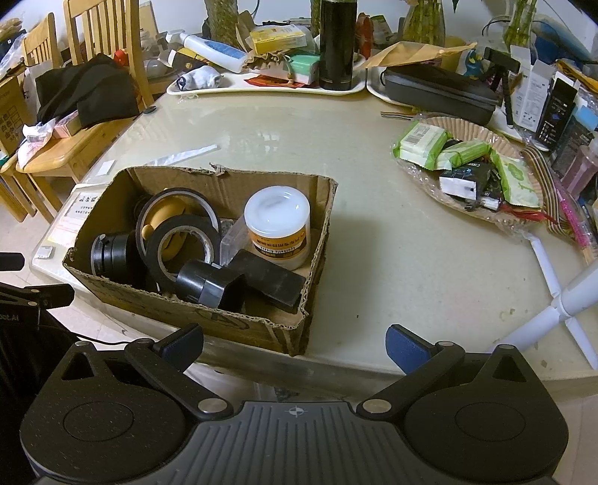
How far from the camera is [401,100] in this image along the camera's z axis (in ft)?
1.304

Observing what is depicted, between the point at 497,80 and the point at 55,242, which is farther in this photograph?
the point at 497,80

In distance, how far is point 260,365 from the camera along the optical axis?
0.234 metres

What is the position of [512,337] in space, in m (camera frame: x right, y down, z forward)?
(0.211, 0.076, 0.206)

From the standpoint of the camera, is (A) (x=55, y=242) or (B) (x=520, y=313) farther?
(A) (x=55, y=242)

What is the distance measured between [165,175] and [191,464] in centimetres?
28.1

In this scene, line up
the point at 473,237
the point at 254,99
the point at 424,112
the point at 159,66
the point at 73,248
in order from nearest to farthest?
the point at 73,248 → the point at 473,237 → the point at 424,112 → the point at 254,99 → the point at 159,66

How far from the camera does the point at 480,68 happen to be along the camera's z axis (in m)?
0.413

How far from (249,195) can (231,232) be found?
4.1 centimetres

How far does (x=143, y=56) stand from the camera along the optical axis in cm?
82.6

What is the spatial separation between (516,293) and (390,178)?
8.40 inches

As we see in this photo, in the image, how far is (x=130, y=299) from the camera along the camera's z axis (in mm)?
201

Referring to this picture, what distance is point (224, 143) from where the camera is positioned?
390 mm

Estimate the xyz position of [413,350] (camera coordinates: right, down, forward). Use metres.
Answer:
(0.048, 0.037, 0.103)

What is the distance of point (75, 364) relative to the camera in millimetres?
62

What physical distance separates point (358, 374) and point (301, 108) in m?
0.422

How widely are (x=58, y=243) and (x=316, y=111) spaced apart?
0.466 m

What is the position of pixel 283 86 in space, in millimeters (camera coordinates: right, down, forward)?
(-24, -325, 457)

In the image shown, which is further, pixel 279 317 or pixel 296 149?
pixel 296 149

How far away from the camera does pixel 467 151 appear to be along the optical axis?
0.287 meters

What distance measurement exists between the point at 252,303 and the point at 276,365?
0.192 ft

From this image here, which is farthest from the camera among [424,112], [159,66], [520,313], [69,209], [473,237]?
[159,66]

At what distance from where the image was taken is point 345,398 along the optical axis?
22.8 centimetres
